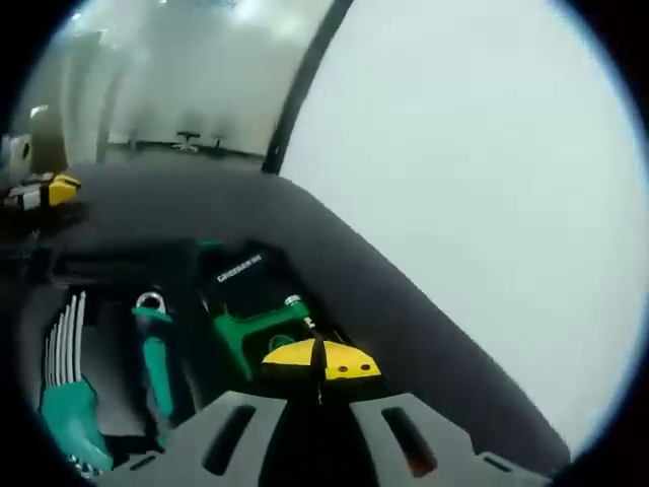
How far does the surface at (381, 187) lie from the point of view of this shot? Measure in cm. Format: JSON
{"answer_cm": 41.0}
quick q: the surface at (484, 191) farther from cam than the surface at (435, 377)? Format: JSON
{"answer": true}
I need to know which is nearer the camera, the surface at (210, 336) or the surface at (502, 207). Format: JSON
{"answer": "surface at (210, 336)"}
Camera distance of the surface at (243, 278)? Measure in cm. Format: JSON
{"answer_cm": 16.5}
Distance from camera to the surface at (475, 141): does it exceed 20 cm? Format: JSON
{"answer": true}
